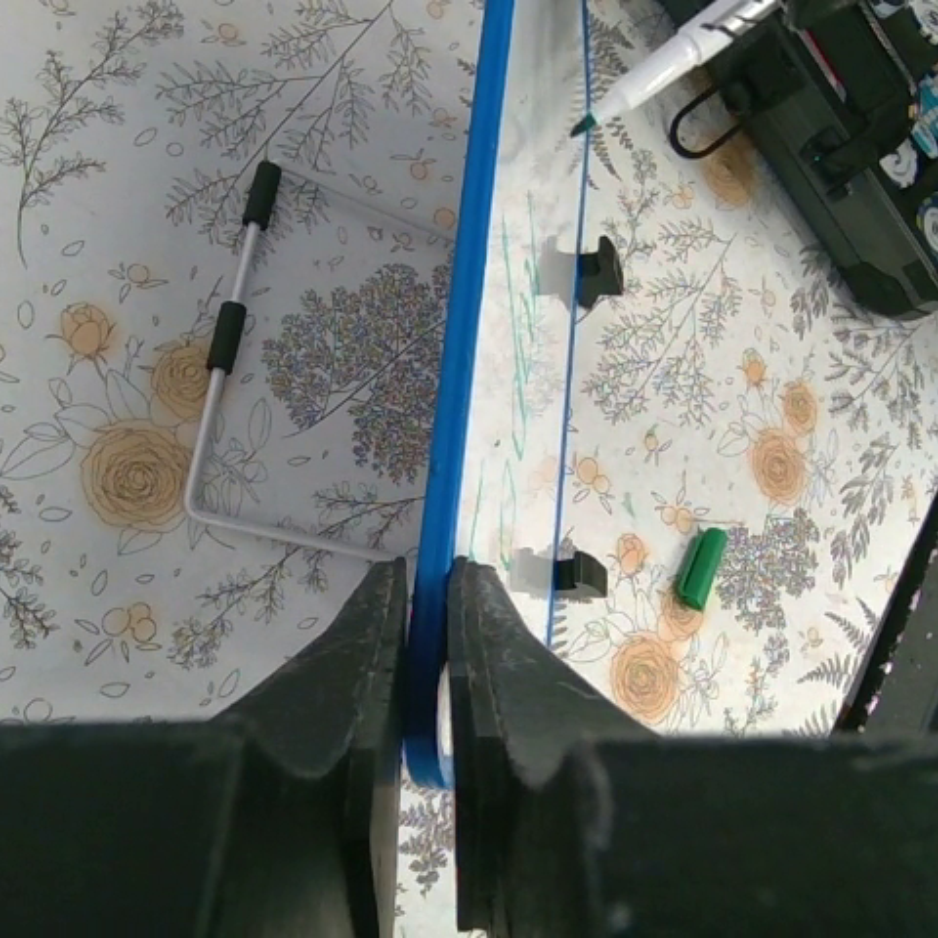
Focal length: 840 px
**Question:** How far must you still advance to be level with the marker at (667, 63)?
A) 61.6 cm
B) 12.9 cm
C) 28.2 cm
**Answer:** B)

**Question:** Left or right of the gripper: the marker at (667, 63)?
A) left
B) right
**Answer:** B)

